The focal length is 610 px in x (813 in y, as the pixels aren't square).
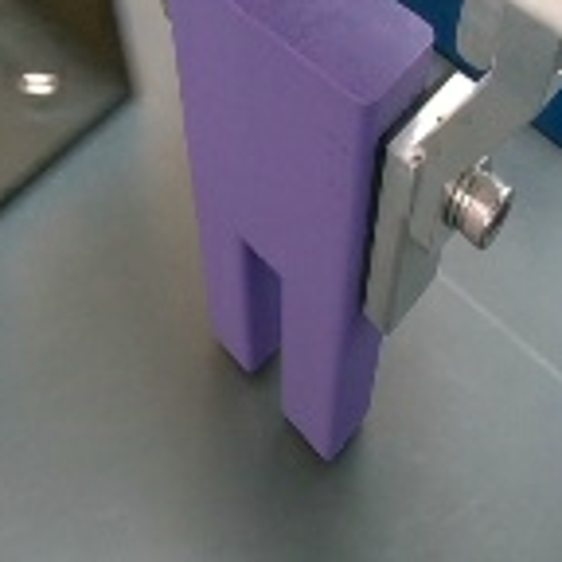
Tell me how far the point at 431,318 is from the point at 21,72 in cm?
18.5

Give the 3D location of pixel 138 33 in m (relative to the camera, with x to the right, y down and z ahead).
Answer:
(-0.065, -0.085, 0.281)

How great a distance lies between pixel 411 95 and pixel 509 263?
122 mm

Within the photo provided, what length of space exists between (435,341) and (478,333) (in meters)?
0.015

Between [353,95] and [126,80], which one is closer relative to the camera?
[353,95]

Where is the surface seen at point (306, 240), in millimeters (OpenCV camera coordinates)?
(5, -7, 133)

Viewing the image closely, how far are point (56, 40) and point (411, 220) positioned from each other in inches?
8.22

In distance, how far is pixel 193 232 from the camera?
22.5 cm

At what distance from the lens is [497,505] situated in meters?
0.176

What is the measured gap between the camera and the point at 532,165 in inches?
9.38

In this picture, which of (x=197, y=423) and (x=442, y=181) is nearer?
(x=442, y=181)

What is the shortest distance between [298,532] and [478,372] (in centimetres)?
7.1

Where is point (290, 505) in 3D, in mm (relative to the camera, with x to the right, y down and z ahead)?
(3, 49, 177)

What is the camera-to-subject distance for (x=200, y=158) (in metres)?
0.151

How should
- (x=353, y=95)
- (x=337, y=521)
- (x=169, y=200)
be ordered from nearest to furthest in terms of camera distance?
(x=353, y=95), (x=337, y=521), (x=169, y=200)

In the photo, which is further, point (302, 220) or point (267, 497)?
point (267, 497)

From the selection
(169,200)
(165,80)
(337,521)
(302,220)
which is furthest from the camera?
(165,80)

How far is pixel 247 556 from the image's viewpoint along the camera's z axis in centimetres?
17.0

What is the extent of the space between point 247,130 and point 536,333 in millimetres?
123

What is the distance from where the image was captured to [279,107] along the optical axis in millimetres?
118

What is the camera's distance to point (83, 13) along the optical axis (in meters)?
0.247

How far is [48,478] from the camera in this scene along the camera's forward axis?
0.596ft

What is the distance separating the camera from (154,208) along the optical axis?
0.231m
